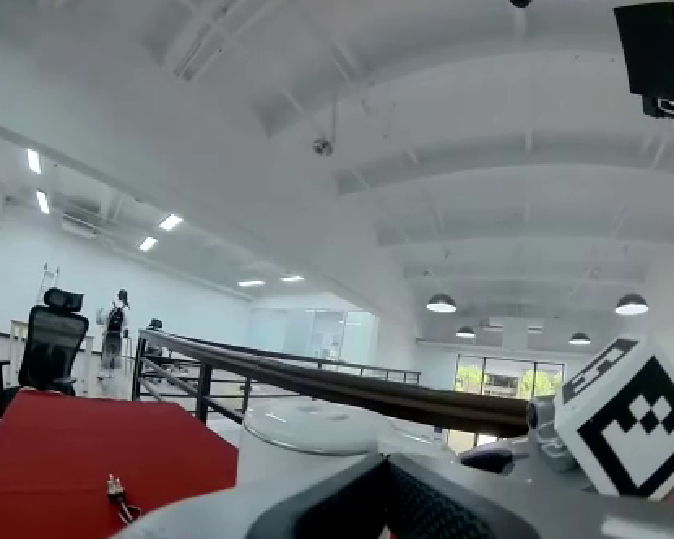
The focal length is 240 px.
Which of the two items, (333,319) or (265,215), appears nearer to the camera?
(265,215)

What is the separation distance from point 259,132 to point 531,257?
15.775 ft

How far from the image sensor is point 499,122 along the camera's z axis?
2209 mm

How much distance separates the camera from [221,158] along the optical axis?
2.521 meters

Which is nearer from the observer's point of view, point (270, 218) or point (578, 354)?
point (270, 218)

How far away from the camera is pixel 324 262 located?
373.8 centimetres

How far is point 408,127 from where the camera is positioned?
2.654 m

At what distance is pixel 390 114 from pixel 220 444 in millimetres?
3050

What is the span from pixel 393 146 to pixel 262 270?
12.617 ft

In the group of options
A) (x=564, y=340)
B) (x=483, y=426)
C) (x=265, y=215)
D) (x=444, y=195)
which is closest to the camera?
(x=483, y=426)

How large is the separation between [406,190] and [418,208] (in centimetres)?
45.9

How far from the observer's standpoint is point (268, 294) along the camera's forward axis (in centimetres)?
572.2

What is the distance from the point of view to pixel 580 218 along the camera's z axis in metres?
2.753

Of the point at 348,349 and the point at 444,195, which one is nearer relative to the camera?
the point at 444,195

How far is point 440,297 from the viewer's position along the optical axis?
3.561 m

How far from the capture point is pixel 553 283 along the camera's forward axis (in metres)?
4.179

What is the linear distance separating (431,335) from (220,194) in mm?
5100

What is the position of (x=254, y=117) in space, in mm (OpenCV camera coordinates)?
(-977, -1779, 2774)

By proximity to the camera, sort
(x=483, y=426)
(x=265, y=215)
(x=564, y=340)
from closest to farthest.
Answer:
(x=483, y=426) < (x=265, y=215) < (x=564, y=340)

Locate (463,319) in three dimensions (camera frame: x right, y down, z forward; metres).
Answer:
(3.058, 1.113, 5.359)

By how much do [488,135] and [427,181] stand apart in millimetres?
939

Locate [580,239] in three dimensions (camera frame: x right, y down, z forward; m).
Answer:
(3.857, -0.744, 2.930)

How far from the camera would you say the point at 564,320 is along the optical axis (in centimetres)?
429.1
